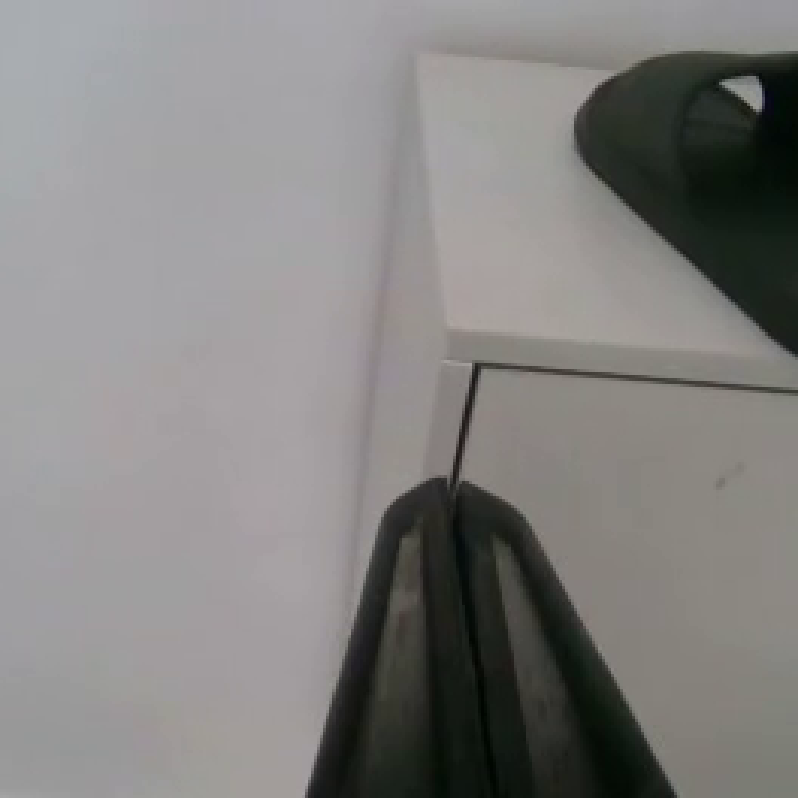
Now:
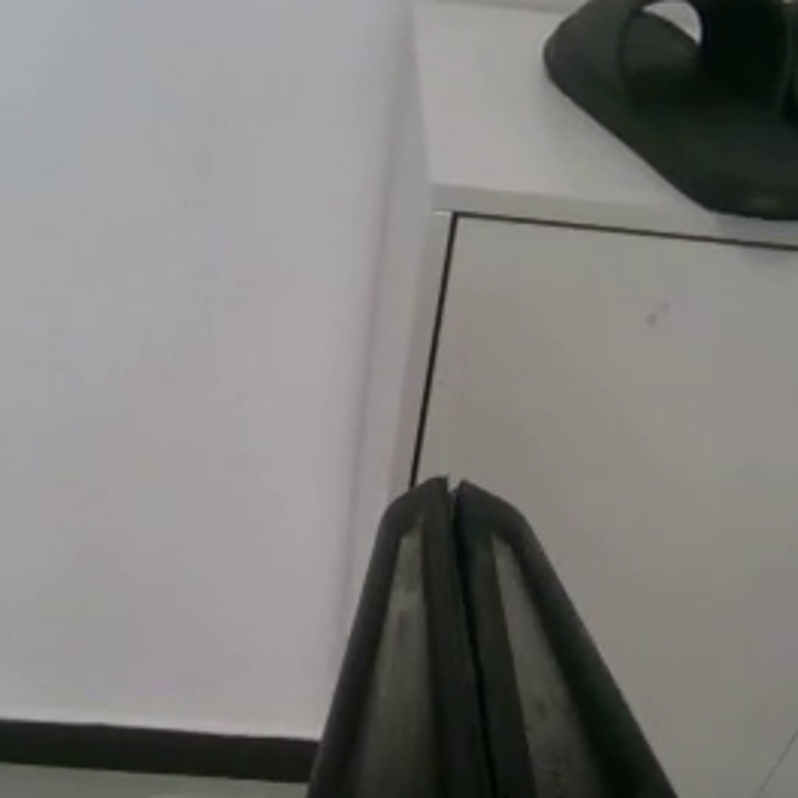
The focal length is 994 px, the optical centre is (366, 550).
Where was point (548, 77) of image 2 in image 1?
[580, 156]
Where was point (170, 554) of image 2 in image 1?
[148, 645]
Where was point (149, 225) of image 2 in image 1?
[116, 299]
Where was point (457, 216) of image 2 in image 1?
[480, 366]
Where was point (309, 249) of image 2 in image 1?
[299, 325]
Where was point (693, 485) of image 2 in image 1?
[760, 660]
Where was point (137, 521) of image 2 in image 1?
[110, 612]
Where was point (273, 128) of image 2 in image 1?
[256, 192]
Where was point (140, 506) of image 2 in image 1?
[113, 596]
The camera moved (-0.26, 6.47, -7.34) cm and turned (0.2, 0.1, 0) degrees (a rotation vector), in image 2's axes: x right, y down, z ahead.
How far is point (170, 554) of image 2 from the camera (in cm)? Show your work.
Same point in image 1: (148, 645)
Lens distortion: small
Without the rotation = (148, 645) rotated by (-0.2, -0.1, 0) degrees = (146, 649)
Shift in y = 649 - 554 = 95 px
Pixels from centre = 649 - 550 = 99 px
Depth = (focal length * move down - pixels from centre * move ahead) / shift = (994 * 6.47 - 99 * (-7.34)) / 95 = (6431.18 - (-726.66)) / 95 = 7157.84 / 95 = 75.3 cm
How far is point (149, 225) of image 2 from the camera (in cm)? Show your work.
Same point in image 1: (116, 299)
Lens distortion: small
Without the rotation = (116, 299) rotated by (-0.2, -0.1, 0) degrees = (114, 303)
Shift in y = 303 - 225 = 78 px
Pixels from centre = 303 - 550 = -247 px
Depth = (focal length * move down - pixels from centre * move ahead) / shift = (994 * 6.47 - (-247) * (-7.34)) / 78 = (6431.18 - 1812.98) / 78 = 4618.2 / 78 = 59.2 cm
